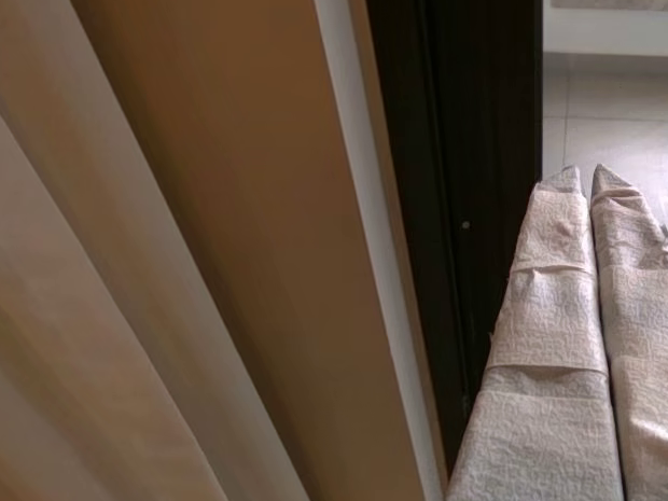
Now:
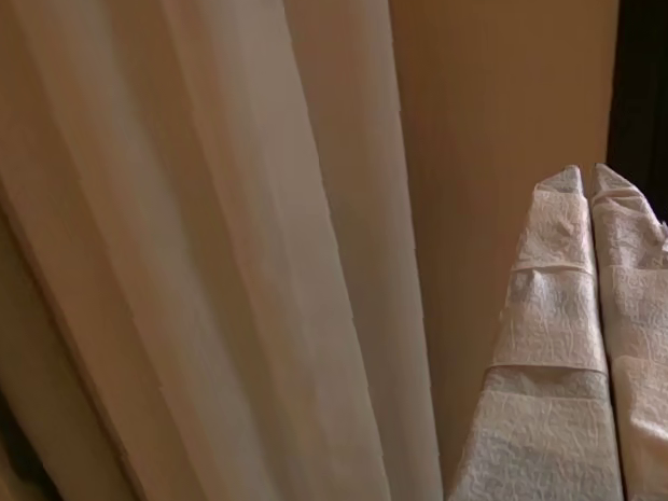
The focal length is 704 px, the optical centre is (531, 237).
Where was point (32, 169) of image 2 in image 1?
out of view
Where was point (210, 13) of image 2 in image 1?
out of view
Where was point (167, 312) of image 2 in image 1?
out of view
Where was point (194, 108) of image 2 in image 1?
out of view
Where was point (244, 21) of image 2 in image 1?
out of view
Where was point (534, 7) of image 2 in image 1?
out of view
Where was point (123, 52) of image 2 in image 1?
out of view
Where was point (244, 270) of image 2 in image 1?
out of view
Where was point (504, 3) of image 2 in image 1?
out of view
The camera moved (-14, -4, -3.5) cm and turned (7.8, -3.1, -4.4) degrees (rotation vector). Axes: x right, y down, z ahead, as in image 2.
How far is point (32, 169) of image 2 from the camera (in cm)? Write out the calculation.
Same point in image 1: out of view, so can't triangulate
Depth by eye ≈ 35.0 cm
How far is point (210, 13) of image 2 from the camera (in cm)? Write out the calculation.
Same point in image 1: out of view, so can't triangulate
Depth by eye ≈ 31.0 cm
